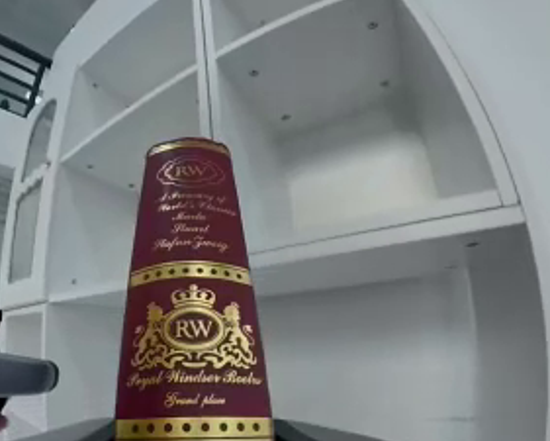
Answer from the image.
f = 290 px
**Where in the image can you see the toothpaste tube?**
no toothpaste tube in this image

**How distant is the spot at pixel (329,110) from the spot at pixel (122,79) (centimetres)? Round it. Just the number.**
58

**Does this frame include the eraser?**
no

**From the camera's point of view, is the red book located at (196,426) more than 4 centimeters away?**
yes

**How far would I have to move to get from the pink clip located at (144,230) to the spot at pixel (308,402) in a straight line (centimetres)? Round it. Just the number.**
not in frame

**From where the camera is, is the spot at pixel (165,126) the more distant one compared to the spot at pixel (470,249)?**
yes

